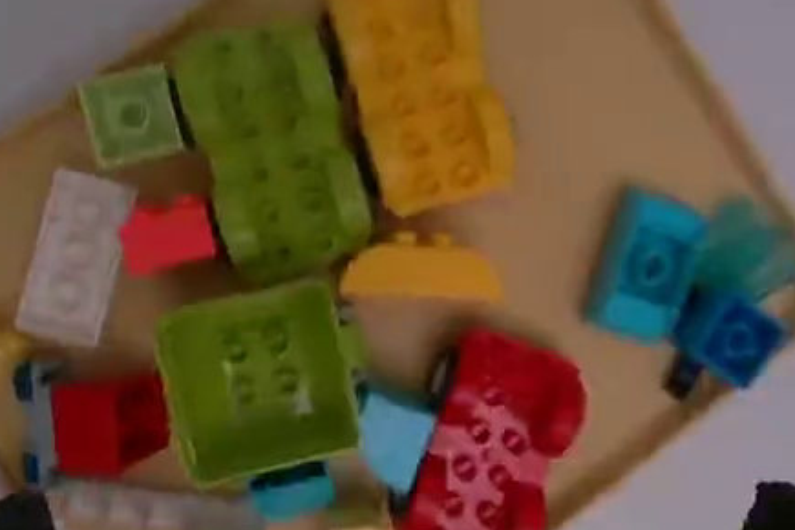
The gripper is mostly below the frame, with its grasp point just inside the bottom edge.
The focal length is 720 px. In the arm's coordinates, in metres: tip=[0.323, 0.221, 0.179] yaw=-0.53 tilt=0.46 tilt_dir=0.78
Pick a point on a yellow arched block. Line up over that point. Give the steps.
Yellow arched block: at (423, 273)
Going straight down, the gripper lands at: (348, 355)
Error right in the image ≈ 0.029 m
Error up in the image ≈ 0.030 m
Image right, in the arm's axes = (cos(yaw), sin(yaw)) = (cos(-0.53), sin(-0.53)) = (0.863, -0.506)
Image up, in the arm's axes = (-sin(yaw), cos(yaw)) = (0.506, 0.863)
Move = error right × image right + error up × image up = 0.029 × (0.863, -0.506) + 0.030 × (0.506, 0.863) = (0.040, 0.011) m
New position = tip + move = (0.323, 0.221) + (0.040, 0.011) = (0.363, 0.232) m
Distance to move = √(0.040² + 0.011²) = 0.041 m
Lined up before the move (within 0.02 m)? 0.041 ≥ 0.02, so no
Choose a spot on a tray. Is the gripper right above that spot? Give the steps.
Tray: at (607, 61)
Going straight down, the gripper lands at: (348, 355)
Error right in the image ≈ 0.116 m
Error up in the image ≈ 0.121 m
Image right, in the arm's axes = (cos(yaw), sin(yaw)) = (cos(-0.53), sin(-0.53)) = (0.863, -0.506)
Image up, in the arm's axes = (-sin(yaw), cos(yaw)) = (0.506, 0.863)
Move = error right × image right + error up × image up = 0.116 × (0.863, -0.506) + 0.121 × (0.506, 0.863) = (0.161, 0.046) m
New position = tip + move = (0.323, 0.221) + (0.161, 0.046) = (0.484, 0.267) m
Distance to move = √(0.161² + 0.046²) = 0.167 m
Lined up (within 0.02 m)? 0.167 ≥ 0.02, so no
